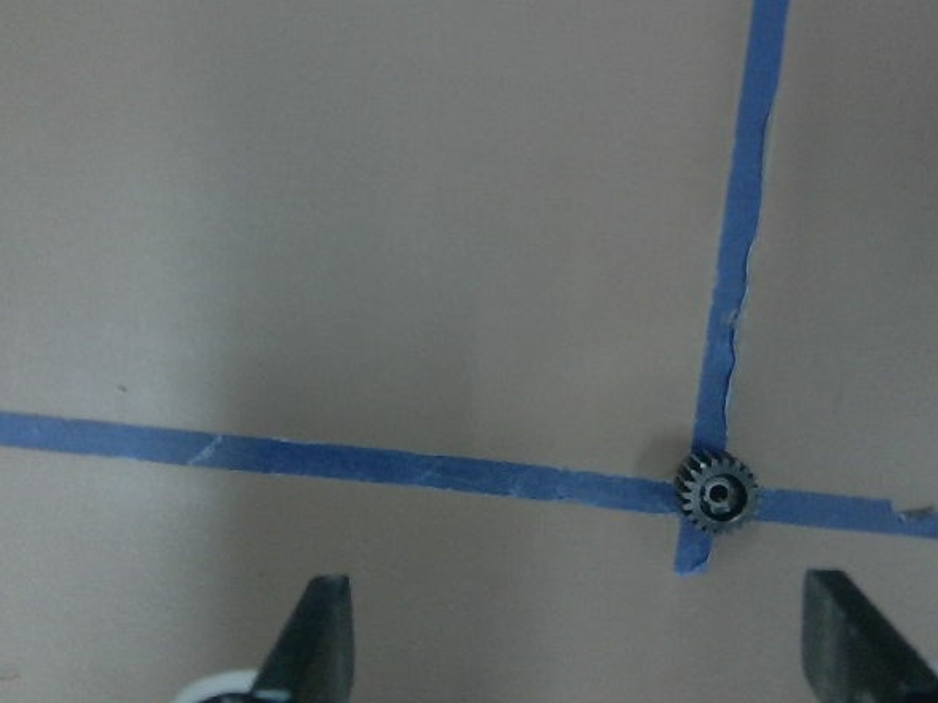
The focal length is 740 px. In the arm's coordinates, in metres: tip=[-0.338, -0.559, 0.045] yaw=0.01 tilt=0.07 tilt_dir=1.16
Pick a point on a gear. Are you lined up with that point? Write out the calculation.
Gear: pixel (715, 494)
Spot straight below the gripper: (554, 516)
Gap right in the picture ≈ 0.044 m
Gap up in the picture ≈ 0.007 m
Picture right, in the arm's axes = (cos(yaw), sin(yaw)) = (cos(0.01), sin(0.01)) = (1.000, 0.010)
Picture up, in the arm's axes = (-sin(yaw), cos(yaw)) = (-0.010, 1.000)
Move = gap right * picture right + gap up * picture up = 0.044 * (1.000, 0.010) + 0.007 * (-0.010, 1.000) = (0.044, 0.007) m
Goal = tip + move = (-0.338, -0.559) + (0.044, 0.007) = (-0.294, -0.552) m
Distance to move = sqrt(0.044^2 + 0.007^2) = 0.045 m
Lined up (within 0.02 m)? 0.045 >= 0.02, so no
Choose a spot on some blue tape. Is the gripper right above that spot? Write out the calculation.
Blue tape: pixel (745, 179)
Spot straight below the gripper: (554, 516)
Gap right in the picture ≈ 0.054 m
Gap up in the picture ≈ 0.094 m
Picture right, in the arm's axes = (cos(yaw), sin(yaw)) = (cos(0.01), sin(0.01)) = (1.000, 0.010)
Picture up, in the arm's axes = (-sin(yaw), cos(yaw)) = (-0.010, 1.000)
Move = gap right * picture right + gap up * picture up = 0.054 * (1.000, 0.010) + 0.094 * (-0.010, 1.000) = (0.053, 0.095) m
Goal = tip + move = (-0.338, -0.559) + (0.053, 0.095) = (-0.285, -0.464) m
Distance to move = sqrt(0.053^2 + 0.095^2) = 0.109 m
Lined up (within 0.02 m)? 0.109 >= 0.02, so no
